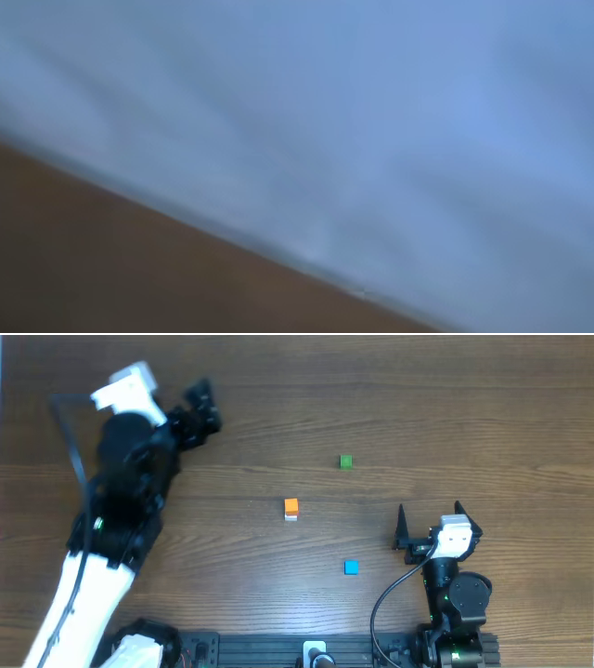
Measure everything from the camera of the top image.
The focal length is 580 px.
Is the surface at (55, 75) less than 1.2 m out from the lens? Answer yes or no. yes
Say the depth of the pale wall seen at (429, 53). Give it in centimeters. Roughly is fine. approximately 50 cm
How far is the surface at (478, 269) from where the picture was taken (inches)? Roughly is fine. approximately 26 in
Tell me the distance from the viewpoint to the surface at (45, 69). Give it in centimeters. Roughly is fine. approximately 51 cm
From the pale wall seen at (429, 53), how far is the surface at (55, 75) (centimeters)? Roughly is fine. approximately 33 cm
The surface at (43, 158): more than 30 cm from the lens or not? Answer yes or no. yes
